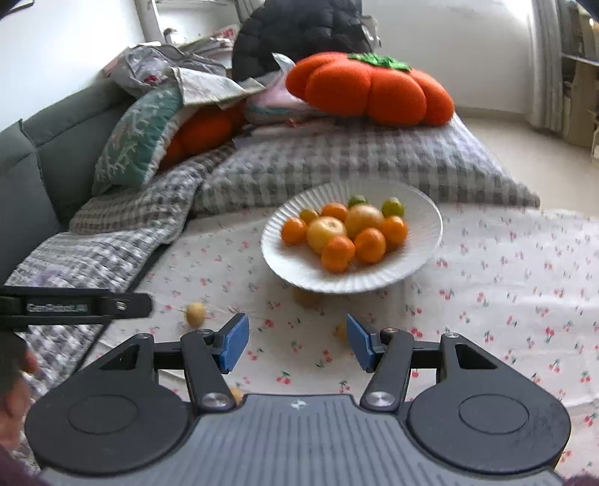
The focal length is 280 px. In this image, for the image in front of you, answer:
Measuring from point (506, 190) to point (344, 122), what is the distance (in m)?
0.349

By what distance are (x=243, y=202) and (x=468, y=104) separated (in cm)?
223.6

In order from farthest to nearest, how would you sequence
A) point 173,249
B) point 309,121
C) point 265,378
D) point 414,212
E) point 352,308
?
point 309,121
point 173,249
point 414,212
point 352,308
point 265,378

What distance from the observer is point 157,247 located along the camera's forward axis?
1.446 ft

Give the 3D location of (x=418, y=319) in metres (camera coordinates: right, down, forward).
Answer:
(0.117, 0.063, 0.245)

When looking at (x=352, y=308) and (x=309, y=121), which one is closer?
(x=352, y=308)

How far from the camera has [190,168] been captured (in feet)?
1.776

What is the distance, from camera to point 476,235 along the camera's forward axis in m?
0.309

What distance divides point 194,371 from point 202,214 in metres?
0.478

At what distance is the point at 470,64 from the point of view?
4.794 feet

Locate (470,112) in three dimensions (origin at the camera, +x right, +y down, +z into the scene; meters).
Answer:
(1.420, -1.162, 1.742)

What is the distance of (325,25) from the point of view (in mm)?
880

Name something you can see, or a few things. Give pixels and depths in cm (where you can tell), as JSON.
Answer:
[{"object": "white ribbed plate", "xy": [419, 239], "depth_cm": 28.2}, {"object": "green cushion", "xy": [139, 138], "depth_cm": 49.4}, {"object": "grey sofa", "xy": [34, 165]}, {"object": "orange pumpkin cushion", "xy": [371, 90], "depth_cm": 41.7}]

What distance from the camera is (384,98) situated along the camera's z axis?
415 millimetres

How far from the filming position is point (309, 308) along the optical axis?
291 millimetres

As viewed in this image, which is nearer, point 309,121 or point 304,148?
point 304,148

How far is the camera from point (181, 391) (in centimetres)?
24.0

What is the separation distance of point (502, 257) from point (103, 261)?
0.576m
